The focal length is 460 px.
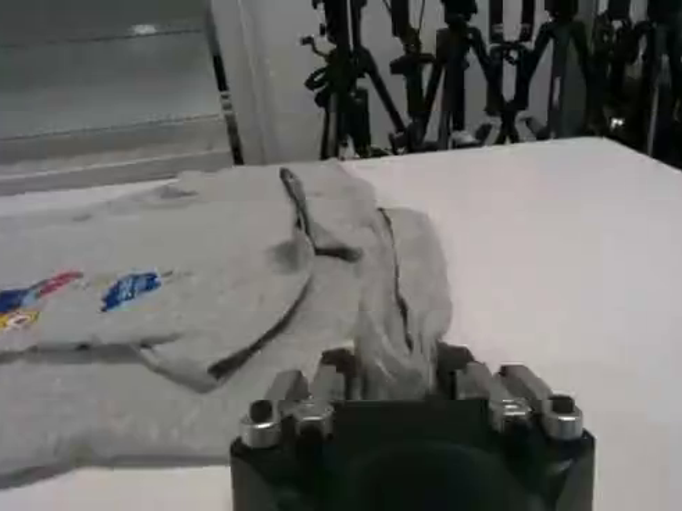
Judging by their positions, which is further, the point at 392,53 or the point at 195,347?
the point at 392,53

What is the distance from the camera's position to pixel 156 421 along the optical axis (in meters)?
0.209

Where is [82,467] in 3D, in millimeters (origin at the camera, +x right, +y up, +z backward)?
(-107, -89, -200)

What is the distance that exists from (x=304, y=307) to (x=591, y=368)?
0.518 feet

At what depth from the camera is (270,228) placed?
39.6cm

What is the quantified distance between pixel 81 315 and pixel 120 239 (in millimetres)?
133

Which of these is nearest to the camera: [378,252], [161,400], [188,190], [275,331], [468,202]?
[161,400]

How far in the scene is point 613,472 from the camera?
161 millimetres

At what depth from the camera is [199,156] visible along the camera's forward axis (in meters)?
0.917

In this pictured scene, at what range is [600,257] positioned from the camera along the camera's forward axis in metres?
0.298

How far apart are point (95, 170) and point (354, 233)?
75.4 centimetres

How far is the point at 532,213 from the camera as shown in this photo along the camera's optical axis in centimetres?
37.3

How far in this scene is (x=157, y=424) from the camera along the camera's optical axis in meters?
0.207

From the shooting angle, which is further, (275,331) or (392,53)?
(392,53)

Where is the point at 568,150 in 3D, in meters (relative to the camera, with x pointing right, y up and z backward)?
(0.263, 0.121, -0.509)

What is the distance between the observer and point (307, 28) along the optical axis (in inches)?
51.61

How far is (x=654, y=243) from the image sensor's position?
0.304 metres

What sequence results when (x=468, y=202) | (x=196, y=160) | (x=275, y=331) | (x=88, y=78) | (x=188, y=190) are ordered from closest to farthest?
(x=275, y=331)
(x=468, y=202)
(x=188, y=190)
(x=196, y=160)
(x=88, y=78)

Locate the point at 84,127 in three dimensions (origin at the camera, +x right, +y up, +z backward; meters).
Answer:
(-0.652, 0.327, -1.243)

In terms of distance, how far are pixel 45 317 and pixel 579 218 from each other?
0.383 m

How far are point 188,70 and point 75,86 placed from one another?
0.274 m

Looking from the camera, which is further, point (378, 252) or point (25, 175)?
point (25, 175)

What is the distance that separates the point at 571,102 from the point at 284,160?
81.5 centimetres
